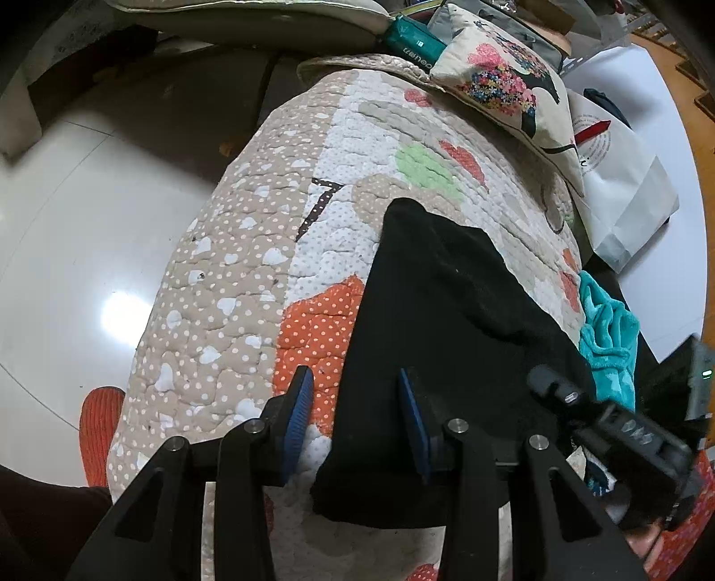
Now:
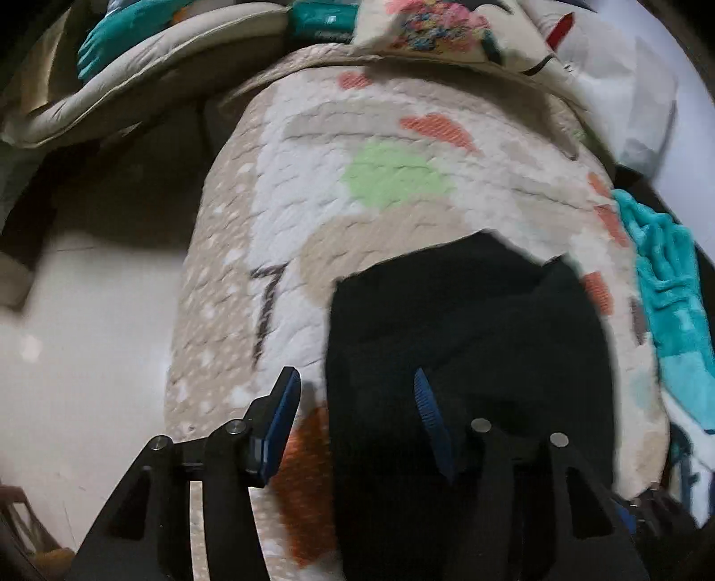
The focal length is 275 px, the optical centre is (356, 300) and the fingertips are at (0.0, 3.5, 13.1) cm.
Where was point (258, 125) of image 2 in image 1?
[336, 93]
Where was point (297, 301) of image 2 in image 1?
[345, 210]
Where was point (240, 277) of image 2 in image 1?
[303, 178]
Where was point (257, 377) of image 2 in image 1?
[296, 246]
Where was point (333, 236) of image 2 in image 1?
[380, 184]
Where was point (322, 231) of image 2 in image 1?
[373, 178]
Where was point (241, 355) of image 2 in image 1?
[286, 227]
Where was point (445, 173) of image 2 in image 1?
[459, 189]
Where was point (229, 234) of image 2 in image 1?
[298, 150]
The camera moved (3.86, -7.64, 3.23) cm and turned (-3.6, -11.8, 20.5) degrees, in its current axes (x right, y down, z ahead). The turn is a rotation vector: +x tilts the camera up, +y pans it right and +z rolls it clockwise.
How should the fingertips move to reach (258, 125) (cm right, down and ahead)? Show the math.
Match in image 1: (336, 93)
Lens distortion: too large to triangulate
Depth by eye ≈ 22.6 cm
Right of the camera ≈ -10.0 cm
Down from the camera ≈ -17.8 cm
Offset = (right, down, depth) - fingertips = (-10.0, -17.8, 22.6) - (0.0, 3.5, 13.1) = (-10.0, -21.3, 9.5) cm
Would closing now pinch that exact spot? no
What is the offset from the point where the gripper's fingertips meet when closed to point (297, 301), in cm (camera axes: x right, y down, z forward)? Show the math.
Match in image 1: (345, 210)
Lens distortion: small
Corrected for the turn = (345, 210) rotated by (3.6, 11.8, -20.5) degrees = (366, 190)
Disparity in y = 190 - 301 = -111 px
Pixels from centre = 190 - 300 = -110 px
Depth = (focal length * move down - pixels from centre * move ahead) / disparity = (275 * (-7.64) - (-110) * 3.23) / (-111) = (-2101 - (-355.3)) / (-111) = -1745.7 / (-111) = 15.7 cm
Right of the camera = (x - centre x) * depth / focal length = (297 - 356) * 15.7 / 275 = -3.4 cm
Down from the camera = (y - centre y) * depth / focal length = (301 - 300) * 15.7 / 275 = 0.1 cm
Offset = (right, down, depth) - fingertips = (-3.4, 0.1, 15.7) - (0.0, 3.5, 13.1) = (-3.4, -3.4, 2.6) cm
Would closing now pinch that exact spot? no
